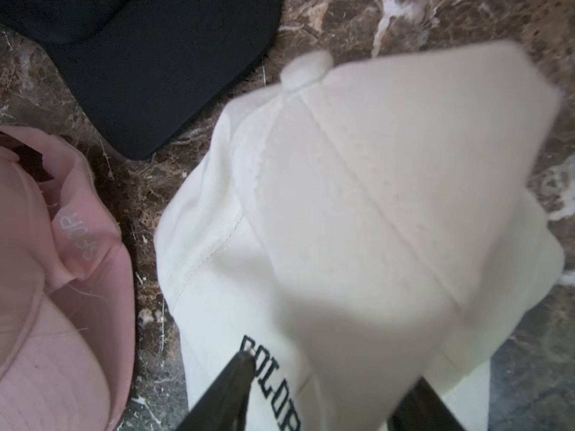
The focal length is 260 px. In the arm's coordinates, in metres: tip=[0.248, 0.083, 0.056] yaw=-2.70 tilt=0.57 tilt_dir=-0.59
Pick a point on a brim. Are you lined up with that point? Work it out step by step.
Brim: pixel (174, 47)
Spot straight below the gripper: (346, 318)
Offset right in the picture: about -0.097 m
Offset up in the picture: about 0.143 m
Picture right, in the arm's axes = (cos(yaw), sin(yaw)) = (cos(-2.70), sin(-2.70)) = (-0.904, -0.427)
Picture up, in the arm's axes = (-sin(yaw), cos(yaw)) = (0.427, -0.904)
Move = offset right * picture right + offset up * picture up = -0.097 * (-0.904, -0.427) + 0.143 * (0.427, -0.904) = (0.149, -0.088) m
New position = tip + move = (0.248, 0.083) + (0.149, -0.088) = (0.397, -0.005) m
Length of the move = sqrt(0.149^2 + (-0.088)^2) = 0.173 m
Lined up (within 0.02 m)? 0.173 >= 0.02, so no
